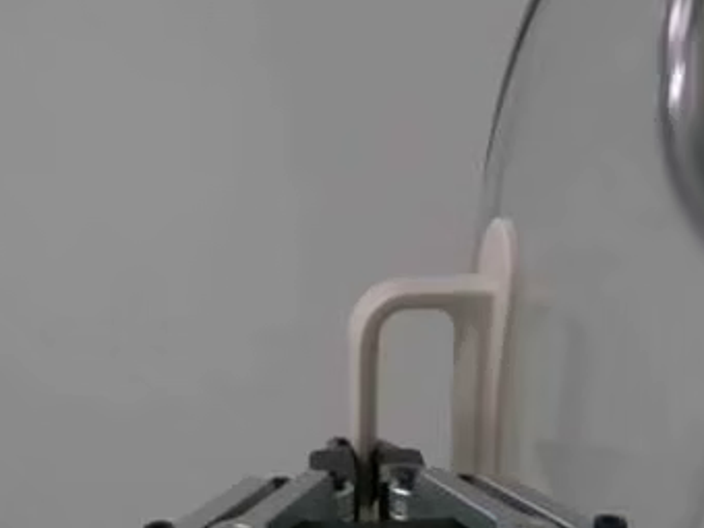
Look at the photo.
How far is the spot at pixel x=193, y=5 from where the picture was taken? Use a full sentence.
In camera coordinates, the spot at pixel x=193, y=5 has a depth of 23.0 in.
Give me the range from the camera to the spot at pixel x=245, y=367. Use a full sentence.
The spot at pixel x=245, y=367 sits 24.4 in from the camera.
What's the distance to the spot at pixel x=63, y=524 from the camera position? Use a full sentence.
From the viewpoint of this photo, the spot at pixel x=63, y=524 is 25.5 in away.
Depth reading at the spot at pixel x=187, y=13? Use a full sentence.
Measured from the camera, the spot at pixel x=187, y=13 is 23.0 in away.
